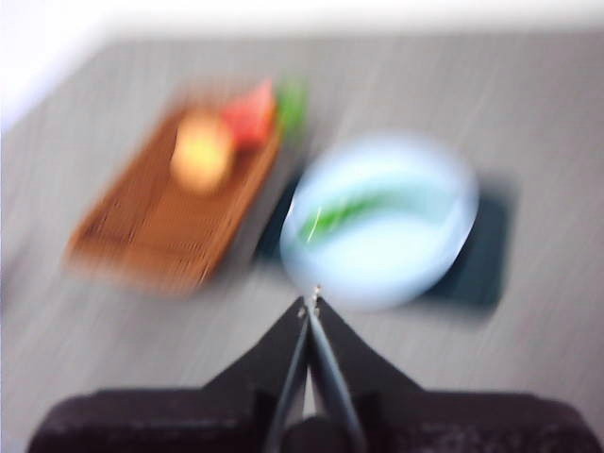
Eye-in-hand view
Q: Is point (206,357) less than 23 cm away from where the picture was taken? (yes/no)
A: No
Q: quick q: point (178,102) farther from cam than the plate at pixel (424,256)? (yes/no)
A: Yes
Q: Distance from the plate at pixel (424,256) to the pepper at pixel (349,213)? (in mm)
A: 98 mm
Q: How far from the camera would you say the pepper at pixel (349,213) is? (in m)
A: 0.484 m
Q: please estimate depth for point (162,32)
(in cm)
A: 87.2 cm
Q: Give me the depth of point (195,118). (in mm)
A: 593 mm
